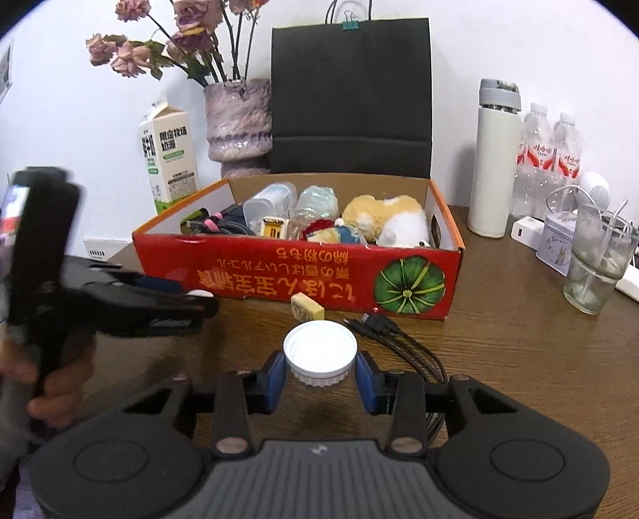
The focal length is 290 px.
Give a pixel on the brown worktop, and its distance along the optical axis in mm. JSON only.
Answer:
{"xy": [519, 359], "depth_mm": 198}

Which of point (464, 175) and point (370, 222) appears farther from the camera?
point (464, 175)

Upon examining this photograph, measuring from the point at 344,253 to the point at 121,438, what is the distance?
0.630 ft

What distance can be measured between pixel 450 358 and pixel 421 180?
0.892 feet

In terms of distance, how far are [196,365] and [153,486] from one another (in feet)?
0.63

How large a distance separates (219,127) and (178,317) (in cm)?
40.0

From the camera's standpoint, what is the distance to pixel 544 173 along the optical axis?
0.37 m

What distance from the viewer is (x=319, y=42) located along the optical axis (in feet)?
1.10

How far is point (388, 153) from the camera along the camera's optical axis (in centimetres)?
40.0

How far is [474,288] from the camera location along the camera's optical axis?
28.3 cm

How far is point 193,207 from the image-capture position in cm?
37.6

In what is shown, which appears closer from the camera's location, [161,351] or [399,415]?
[399,415]

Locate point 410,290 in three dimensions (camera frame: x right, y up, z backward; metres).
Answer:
(0.072, -0.002, -0.229)

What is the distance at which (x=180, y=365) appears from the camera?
0.21m

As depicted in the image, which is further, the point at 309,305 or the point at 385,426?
the point at 309,305

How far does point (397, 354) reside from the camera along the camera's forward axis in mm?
217

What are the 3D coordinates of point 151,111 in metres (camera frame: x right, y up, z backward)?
(-0.287, 0.300, -0.381)

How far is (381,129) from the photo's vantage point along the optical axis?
15.12 inches
